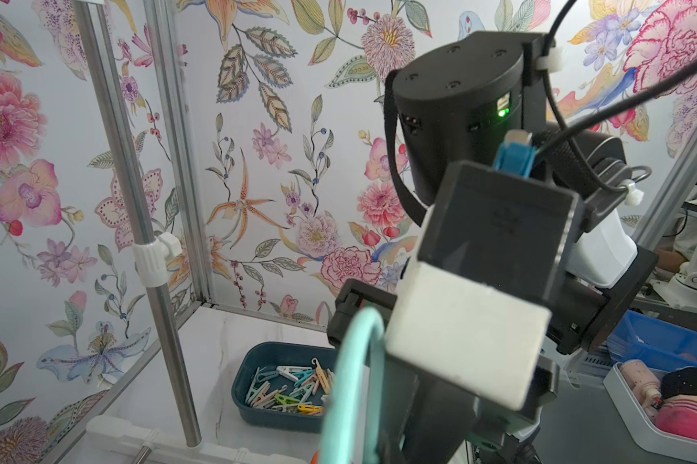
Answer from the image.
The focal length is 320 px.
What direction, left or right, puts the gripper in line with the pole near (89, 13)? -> left
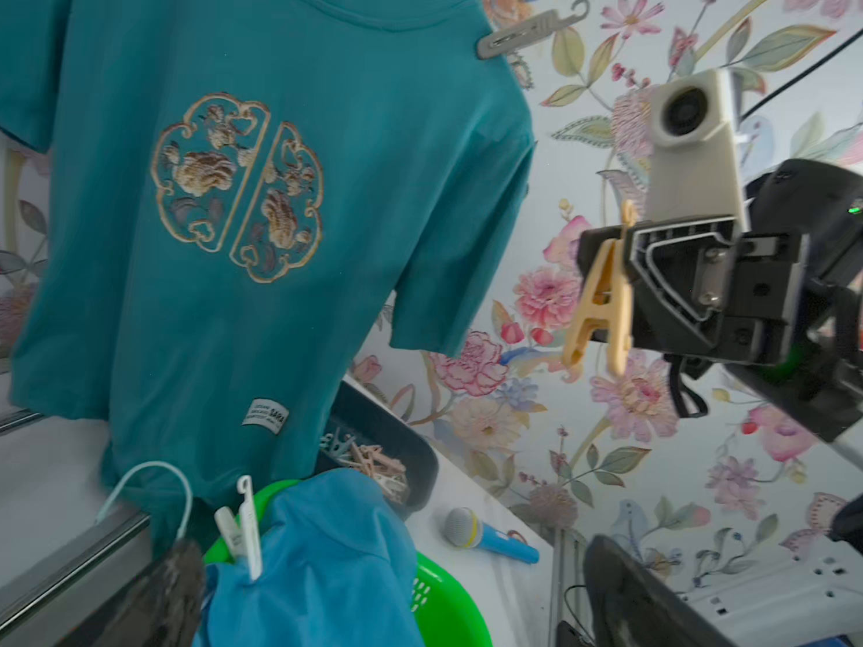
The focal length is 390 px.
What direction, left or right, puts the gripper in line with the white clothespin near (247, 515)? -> left
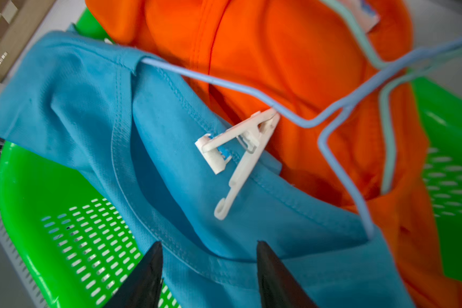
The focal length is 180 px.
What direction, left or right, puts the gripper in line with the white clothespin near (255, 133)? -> right
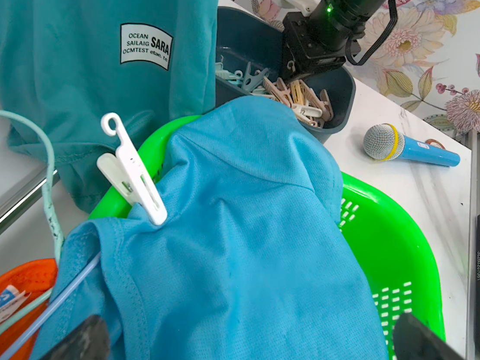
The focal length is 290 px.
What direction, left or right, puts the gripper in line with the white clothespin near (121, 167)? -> left
